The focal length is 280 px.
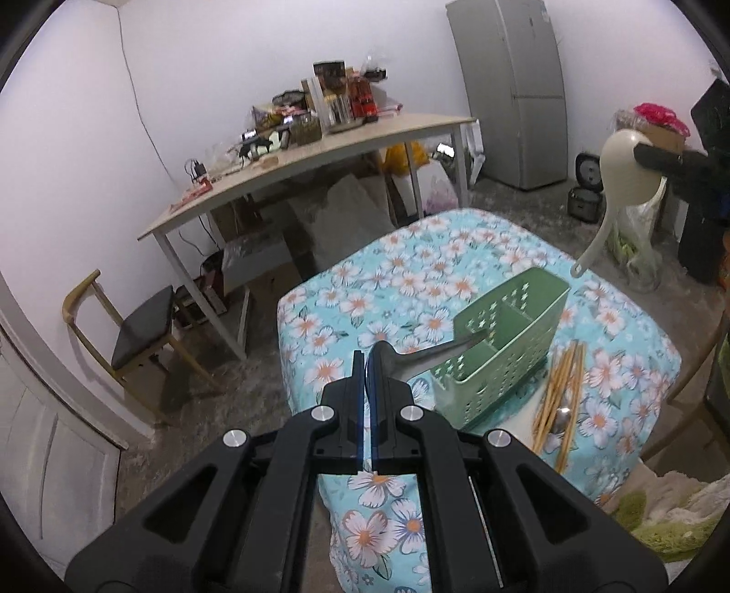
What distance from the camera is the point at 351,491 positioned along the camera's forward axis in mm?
273

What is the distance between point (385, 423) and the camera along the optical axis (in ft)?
0.251

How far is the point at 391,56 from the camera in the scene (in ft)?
4.968

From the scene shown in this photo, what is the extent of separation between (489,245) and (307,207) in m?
1.030

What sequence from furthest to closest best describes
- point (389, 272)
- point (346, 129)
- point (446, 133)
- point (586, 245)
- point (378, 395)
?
point (586, 245)
point (346, 129)
point (446, 133)
point (389, 272)
point (378, 395)

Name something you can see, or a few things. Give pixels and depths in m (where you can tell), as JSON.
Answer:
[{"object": "wooden desk", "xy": [346, 142], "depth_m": 0.805}, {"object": "green perforated utensil caddy", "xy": [506, 346], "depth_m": 0.225}, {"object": "grey metal spoon", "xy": [424, 357]}, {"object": "floral-cloth table", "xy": [402, 273], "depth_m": 0.565}, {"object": "grey fridge", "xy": [515, 91], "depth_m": 1.347}, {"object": "ladle", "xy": [621, 169]}]

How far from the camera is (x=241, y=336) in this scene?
4.077 ft

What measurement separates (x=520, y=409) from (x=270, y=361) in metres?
1.068

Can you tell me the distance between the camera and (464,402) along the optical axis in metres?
0.243

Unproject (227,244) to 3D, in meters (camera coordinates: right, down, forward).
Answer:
(-0.670, -0.223, 1.226)

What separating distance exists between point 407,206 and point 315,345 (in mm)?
1413

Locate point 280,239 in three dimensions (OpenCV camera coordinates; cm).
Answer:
(-35.3, -21.0, 110.1)

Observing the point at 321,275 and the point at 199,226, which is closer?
the point at 321,275

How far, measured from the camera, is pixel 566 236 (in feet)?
4.320

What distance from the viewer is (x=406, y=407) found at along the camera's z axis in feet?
0.264

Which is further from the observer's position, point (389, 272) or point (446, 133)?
point (446, 133)

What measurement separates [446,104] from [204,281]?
88.90 inches

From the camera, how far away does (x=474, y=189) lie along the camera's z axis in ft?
6.586
